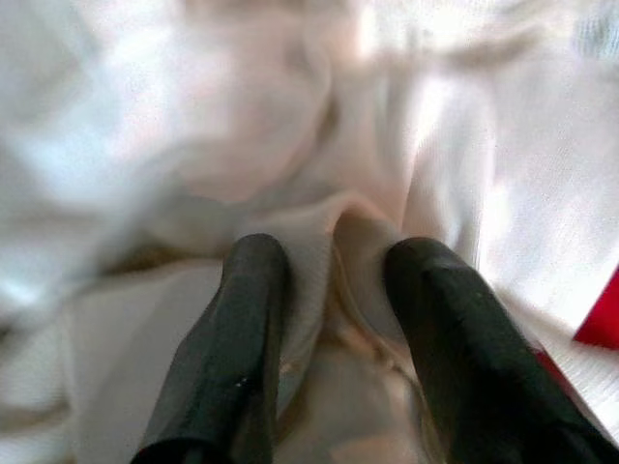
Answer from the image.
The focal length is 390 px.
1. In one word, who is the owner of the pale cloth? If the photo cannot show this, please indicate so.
Unknown
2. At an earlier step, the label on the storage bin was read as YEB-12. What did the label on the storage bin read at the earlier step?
The label on the storage bin read YEB-12.
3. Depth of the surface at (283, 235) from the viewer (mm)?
Roughly 98 mm.
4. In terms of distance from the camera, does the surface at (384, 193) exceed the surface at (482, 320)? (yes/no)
yes
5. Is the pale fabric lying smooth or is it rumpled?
Rumpled, with raised folds
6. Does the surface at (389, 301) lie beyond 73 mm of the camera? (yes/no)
yes
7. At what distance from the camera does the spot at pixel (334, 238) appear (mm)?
It's roughly 103 mm from the lens.
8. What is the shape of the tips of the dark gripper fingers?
Rounded and blunt
